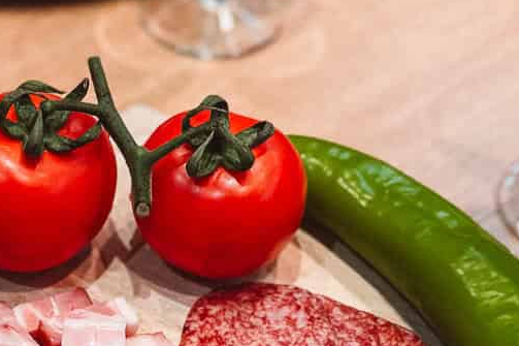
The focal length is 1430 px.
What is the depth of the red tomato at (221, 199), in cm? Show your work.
Endpoints: (222, 104), (222, 282)
True span ≈ 6.8 cm
Span in the image = 282 − 104 = 178 px
Depth = focal length × true span / span in the image = 1430 × 6.8 / 178 = 54.6 cm
